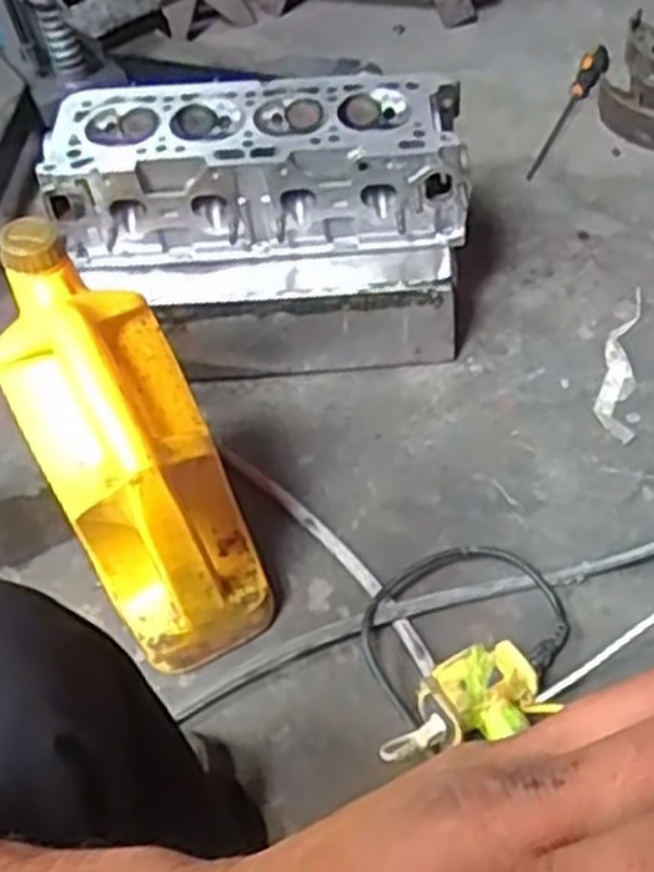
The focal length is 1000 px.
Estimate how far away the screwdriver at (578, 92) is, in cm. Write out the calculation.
Edge pixels: (609, 56), (526, 177)
Actual size across the line of sight ~ 20.1 cm
Size in the image = sqrt((609 - 526)**2 + (177 - 56)**2) = 147 px
Distance from the camera = focal length * actual size / size in the image = 1000 * 20.1 / 147 = 136.7 cm
